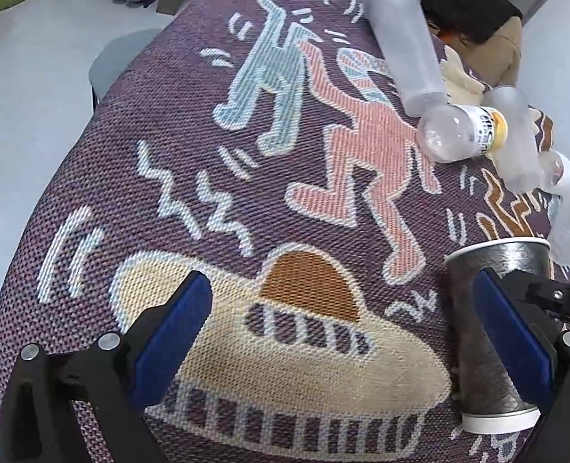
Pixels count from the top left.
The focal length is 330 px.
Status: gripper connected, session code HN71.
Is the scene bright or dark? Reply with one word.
Bright
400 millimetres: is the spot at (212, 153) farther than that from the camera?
no
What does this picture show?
A gripper with its jaws open is held over a dark woven cloth with cartoon-like figures, with a dark cup and some clear plastic containers lying on it.
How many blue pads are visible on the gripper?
There are two blue pads on the gripper.
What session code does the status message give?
The session code is HN71.
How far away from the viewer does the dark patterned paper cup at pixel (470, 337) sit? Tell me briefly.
It's 196 millimetres away.
